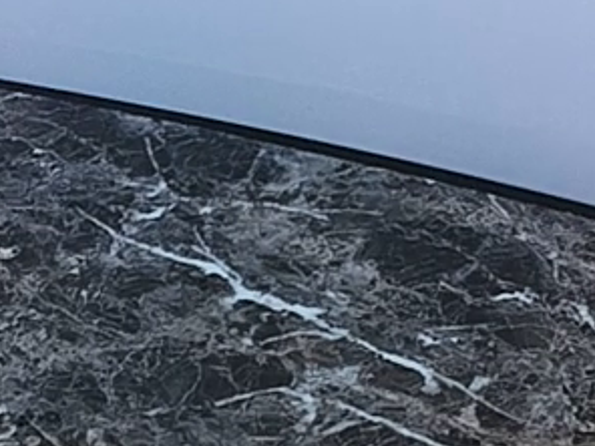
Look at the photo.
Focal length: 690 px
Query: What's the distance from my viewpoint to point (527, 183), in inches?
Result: approximately 20.3 in
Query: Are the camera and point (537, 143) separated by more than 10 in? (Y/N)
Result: Y
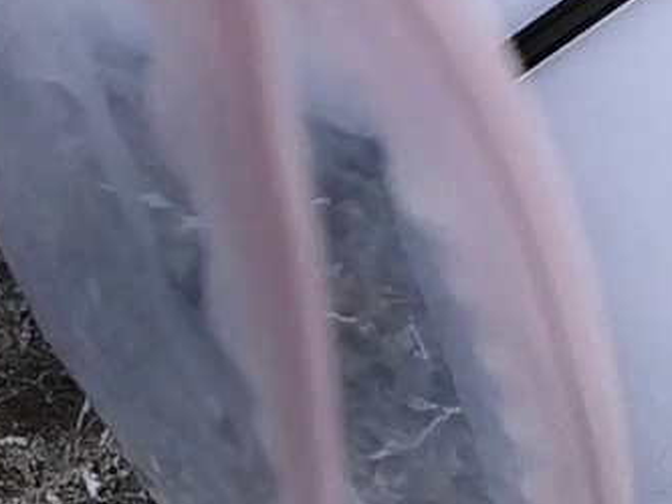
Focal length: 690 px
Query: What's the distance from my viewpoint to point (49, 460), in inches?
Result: approximately 12.3 in
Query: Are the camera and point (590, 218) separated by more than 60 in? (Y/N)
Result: N
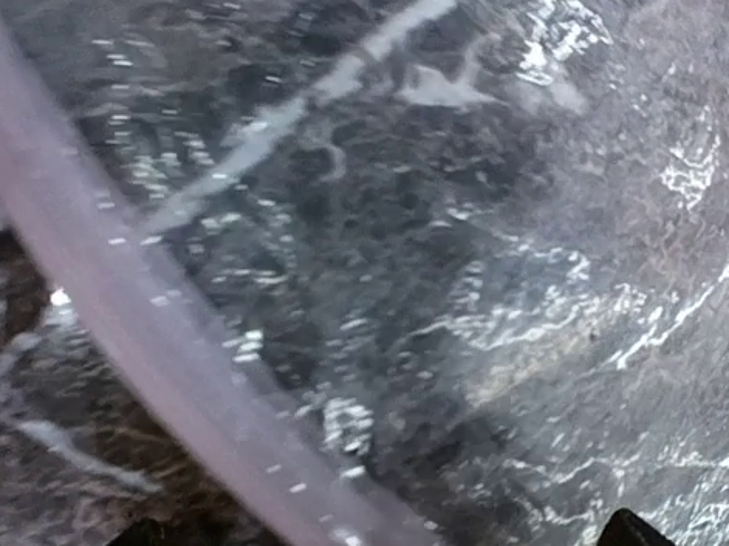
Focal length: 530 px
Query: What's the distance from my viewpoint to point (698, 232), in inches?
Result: approximately 4.7 in
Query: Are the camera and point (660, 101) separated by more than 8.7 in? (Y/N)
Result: N
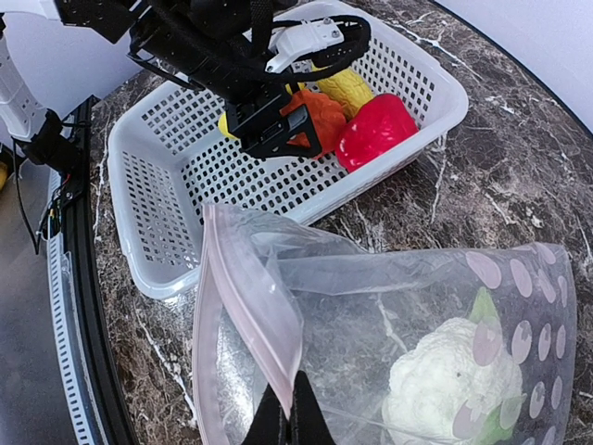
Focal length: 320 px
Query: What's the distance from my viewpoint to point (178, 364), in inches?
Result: approximately 12.8 in
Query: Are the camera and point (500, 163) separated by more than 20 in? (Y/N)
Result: N
